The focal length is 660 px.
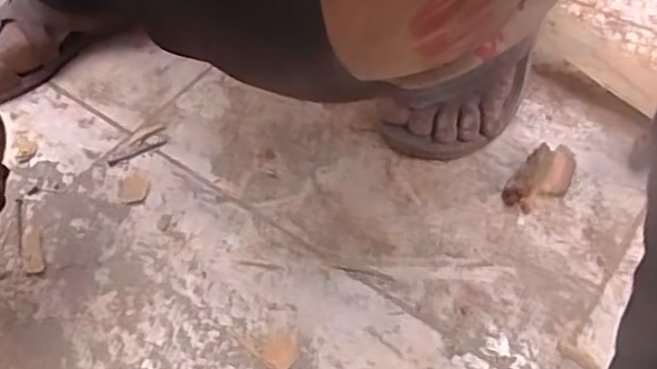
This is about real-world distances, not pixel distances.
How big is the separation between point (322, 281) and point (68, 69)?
330 millimetres

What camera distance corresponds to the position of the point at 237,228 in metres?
0.530

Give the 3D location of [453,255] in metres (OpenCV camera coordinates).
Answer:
(0.097, 0.055, 0.516)

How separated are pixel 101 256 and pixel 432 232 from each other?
0.261 m

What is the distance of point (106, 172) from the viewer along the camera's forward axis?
56.5 centimetres

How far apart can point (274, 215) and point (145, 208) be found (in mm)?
106

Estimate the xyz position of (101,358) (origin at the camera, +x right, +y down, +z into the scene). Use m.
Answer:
(-0.160, 0.123, 0.468)

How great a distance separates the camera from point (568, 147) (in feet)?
1.890

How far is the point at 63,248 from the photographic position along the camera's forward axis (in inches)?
20.55

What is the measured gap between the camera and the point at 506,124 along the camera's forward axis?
57.9 centimetres

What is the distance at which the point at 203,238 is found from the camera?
0.525 m

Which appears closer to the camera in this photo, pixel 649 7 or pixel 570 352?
pixel 570 352

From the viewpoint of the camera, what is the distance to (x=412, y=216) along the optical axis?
53.8 cm

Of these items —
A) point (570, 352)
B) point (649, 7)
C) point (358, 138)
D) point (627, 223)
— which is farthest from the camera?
point (649, 7)

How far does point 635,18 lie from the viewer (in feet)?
2.211

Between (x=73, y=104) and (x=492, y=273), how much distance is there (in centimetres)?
40.2

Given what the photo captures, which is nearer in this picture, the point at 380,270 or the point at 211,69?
the point at 380,270

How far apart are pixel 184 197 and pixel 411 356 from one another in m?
0.224

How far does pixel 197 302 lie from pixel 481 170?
25.6 cm

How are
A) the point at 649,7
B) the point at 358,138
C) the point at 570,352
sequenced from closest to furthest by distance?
the point at 570,352, the point at 358,138, the point at 649,7

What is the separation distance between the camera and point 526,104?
60.7 cm

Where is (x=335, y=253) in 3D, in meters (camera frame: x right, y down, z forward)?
(0.006, 0.053, 0.516)

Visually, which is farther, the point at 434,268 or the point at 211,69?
the point at 211,69
